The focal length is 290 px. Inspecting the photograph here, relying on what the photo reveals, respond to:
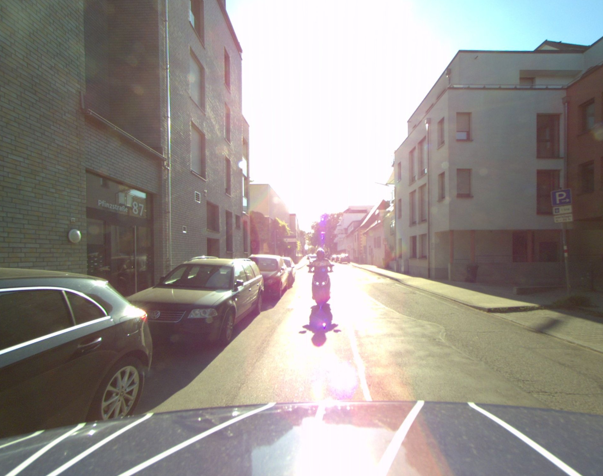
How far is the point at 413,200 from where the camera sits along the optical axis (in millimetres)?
20256

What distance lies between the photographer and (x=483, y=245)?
15.9m

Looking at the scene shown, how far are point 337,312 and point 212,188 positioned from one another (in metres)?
8.90

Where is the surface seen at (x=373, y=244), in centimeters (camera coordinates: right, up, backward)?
(927, -84, -3571)

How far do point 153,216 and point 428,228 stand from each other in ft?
47.6

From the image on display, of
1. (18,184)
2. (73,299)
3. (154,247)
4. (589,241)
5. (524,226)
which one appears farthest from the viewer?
(589,241)

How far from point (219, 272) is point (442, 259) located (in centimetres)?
1386

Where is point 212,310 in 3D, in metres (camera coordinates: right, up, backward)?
(-1.47, -1.22, -4.88)

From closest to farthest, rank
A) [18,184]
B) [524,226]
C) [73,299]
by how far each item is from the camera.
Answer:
1. [73,299]
2. [18,184]
3. [524,226]

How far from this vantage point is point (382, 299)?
10084mm

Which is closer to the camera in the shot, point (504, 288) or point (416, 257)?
point (504, 288)

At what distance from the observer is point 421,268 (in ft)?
59.3

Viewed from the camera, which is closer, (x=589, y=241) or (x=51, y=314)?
(x=51, y=314)

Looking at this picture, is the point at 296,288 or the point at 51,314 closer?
the point at 51,314

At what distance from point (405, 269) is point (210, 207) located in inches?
551

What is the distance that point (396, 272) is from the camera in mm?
22839

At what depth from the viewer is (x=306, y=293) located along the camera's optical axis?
484 inches

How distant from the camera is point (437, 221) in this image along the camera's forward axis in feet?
51.5

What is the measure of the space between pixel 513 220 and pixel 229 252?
50.1 feet

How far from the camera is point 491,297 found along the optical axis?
9.81 m

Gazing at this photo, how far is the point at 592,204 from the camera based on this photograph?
12.7 metres

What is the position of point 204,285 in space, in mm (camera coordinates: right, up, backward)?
(-2225, -1131, -6871)

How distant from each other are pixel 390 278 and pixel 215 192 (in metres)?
12.2
